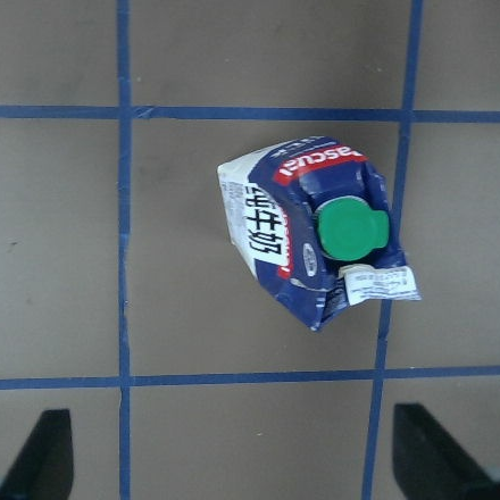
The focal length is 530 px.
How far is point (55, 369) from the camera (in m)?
0.467
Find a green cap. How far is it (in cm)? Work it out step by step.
Location: (352, 230)
Endpoints: (318, 228), (388, 228)
Size in the image = 388 - 318 = 70 px
Actual size ≈ 3.4 cm
Depth = focal length * actual size / size in the image = 530 * 3.4 / 70 = 25.7 cm
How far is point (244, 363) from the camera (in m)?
0.479
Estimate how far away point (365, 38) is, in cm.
42.3
